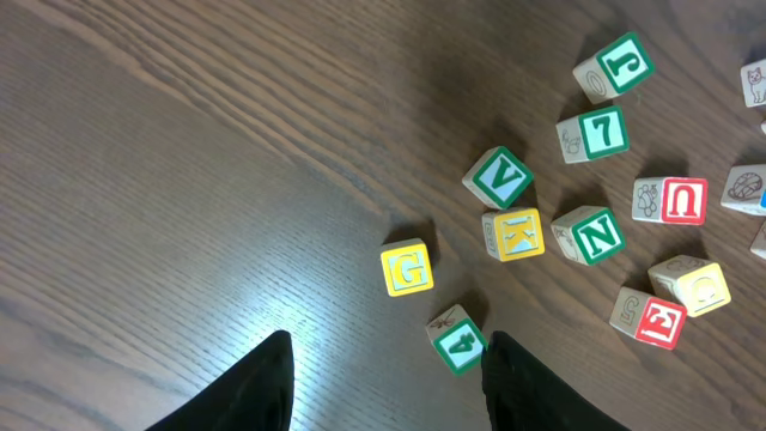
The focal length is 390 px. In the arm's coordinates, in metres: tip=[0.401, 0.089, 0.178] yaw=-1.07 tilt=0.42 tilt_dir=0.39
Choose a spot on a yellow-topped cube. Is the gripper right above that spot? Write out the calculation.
Yellow-topped cube: at (405, 261)
Going straight down, the gripper lands at: (371, 254)
Gap right in the image ≈ 0.021 m
Gap up in the image ≈ 0.000 m
Image right, in the arm's axes = (cos(yaw), sin(yaw)) = (cos(-1.07), sin(-1.07)) = (0.480, -0.877)
Image up, in the arm's axes = (-sin(yaw), cos(yaw)) = (0.877, 0.480)
Move = gap right × image right + gap up × image up = 0.021 × (0.480, -0.877) + 0.000 × (0.877, 0.480) = (0.010, -0.018) m
Goal = tip + move = (0.401, 0.089) + (0.010, -0.018) = (0.411, 0.071) m
Distance to move = √(0.010² + (-0.018)²) = 0.021 m
Lined up (within 0.02 m)? 0.021 ≥ 0.02, so no
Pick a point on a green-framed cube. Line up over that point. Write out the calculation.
Green-framed cube: at (498, 177)
Going straight down, the gripper lands at: (371, 254)
Gap right in the image ≈ 0.080 m
Gap up in the image ≈ 0.054 m
Image right, in the arm's axes = (cos(yaw), sin(yaw)) = (cos(-1.07), sin(-1.07)) = (0.480, -0.877)
Image up, in the arm's axes = (-sin(yaw), cos(yaw)) = (0.877, 0.480)
Move = gap right × image right + gap up × image up = 0.080 × (0.480, -0.877) + 0.054 × (0.877, 0.480) = (0.086, -0.044) m
Goal = tip + move = (0.401, 0.089) + (0.086, -0.044) = (0.487, 0.045) m
Distance to move = √(0.086² + (-0.044)²) = 0.097 m
Lined up before the move (within 0.02 m)? 0.097 ≥ 0.02, so no
